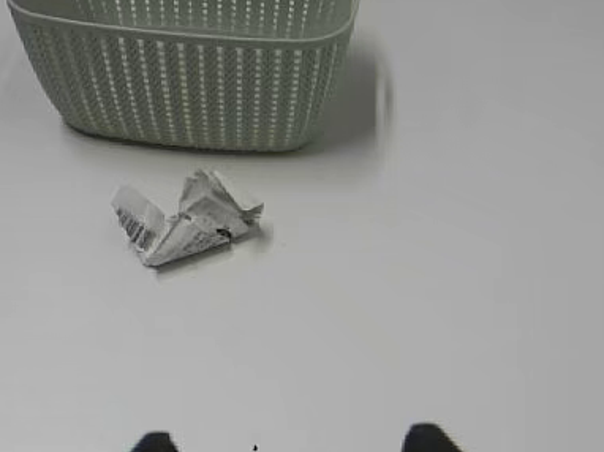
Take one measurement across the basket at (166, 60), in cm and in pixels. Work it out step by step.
Actual size ≈ 18.3 cm
Opposite edges: (32, 63), (342, 63)
Size in the image = 342 - 32 = 310 px
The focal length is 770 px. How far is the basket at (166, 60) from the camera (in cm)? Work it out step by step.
Distance from the camera = focal length * actual size / size in the image = 770 * 18.3 / 310 = 45.5 cm
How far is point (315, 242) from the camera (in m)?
0.460
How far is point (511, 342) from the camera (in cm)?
42.1
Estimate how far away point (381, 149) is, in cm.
51.5
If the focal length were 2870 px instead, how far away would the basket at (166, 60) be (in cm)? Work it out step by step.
Distance from the camera = focal length * actual size / size in the image = 2870 * 18.3 / 310 = 169.4 cm
